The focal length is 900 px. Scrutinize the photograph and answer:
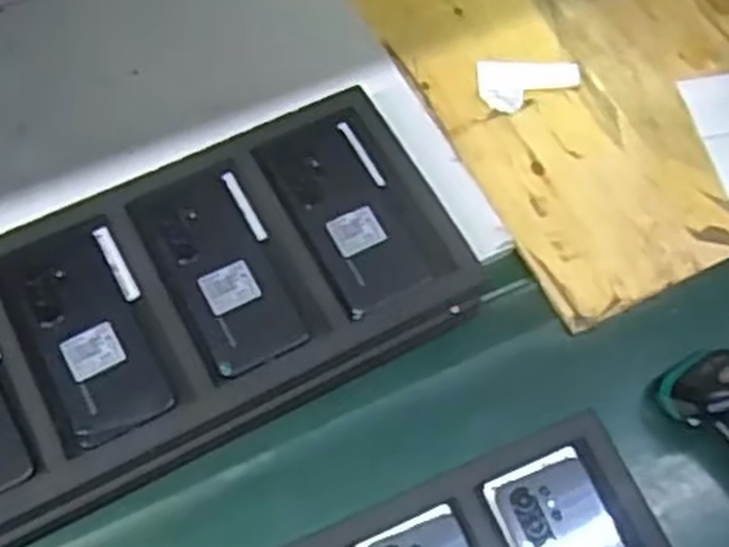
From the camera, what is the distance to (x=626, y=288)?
811 millimetres

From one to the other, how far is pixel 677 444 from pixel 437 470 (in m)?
0.21

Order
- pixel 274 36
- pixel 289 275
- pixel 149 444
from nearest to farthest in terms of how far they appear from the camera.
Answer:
pixel 149 444 < pixel 289 275 < pixel 274 36

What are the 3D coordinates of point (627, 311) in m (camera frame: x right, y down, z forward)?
(0.233, 0.033, 0.803)

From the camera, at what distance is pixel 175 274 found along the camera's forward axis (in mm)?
735

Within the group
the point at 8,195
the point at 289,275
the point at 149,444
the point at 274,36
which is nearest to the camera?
the point at 149,444

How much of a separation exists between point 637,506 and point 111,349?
0.43 m

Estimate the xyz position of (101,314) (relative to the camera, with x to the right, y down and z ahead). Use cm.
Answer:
(-21.0, 3.3, 71.7)

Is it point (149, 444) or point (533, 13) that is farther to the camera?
point (533, 13)

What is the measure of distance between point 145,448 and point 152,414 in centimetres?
2.5

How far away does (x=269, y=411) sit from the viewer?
0.70m

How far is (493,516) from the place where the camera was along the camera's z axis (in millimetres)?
709

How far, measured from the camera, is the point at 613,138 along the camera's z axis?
2.926ft

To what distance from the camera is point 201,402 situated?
2.239ft

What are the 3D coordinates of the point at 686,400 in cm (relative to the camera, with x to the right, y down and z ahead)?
(26.4, 10.4, 74.7)

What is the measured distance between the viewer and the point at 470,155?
2.843 ft

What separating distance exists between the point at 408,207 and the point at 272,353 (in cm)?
17.5

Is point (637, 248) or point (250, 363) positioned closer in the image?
point (250, 363)

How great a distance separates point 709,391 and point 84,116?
607 millimetres

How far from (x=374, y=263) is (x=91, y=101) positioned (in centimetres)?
32.9

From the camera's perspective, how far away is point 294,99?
2.831ft

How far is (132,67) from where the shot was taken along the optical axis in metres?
0.87

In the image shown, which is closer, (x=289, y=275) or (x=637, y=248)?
(x=289, y=275)
